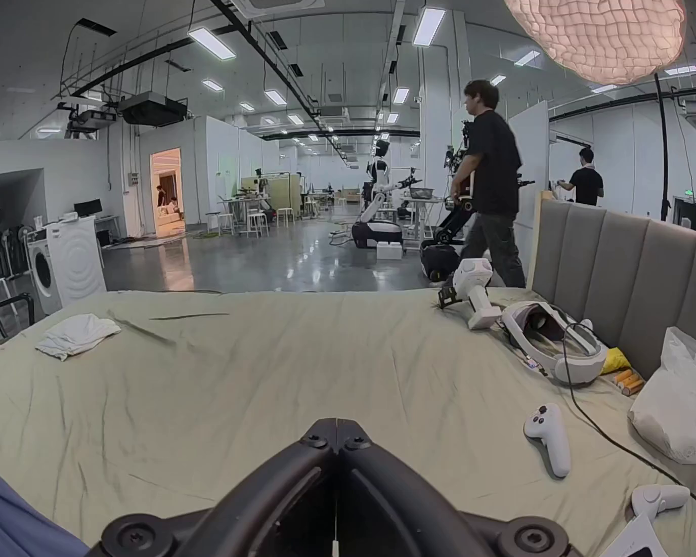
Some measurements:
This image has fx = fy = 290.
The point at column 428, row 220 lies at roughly 436.3 cm from the camera.
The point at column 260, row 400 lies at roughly 46.0 cm from the camera.
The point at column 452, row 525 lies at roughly 4.5 cm from the camera.
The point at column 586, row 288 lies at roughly 65.6 cm from the camera.
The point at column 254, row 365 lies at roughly 56.4 cm from the camera.
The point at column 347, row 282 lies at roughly 272.3 cm from the camera.
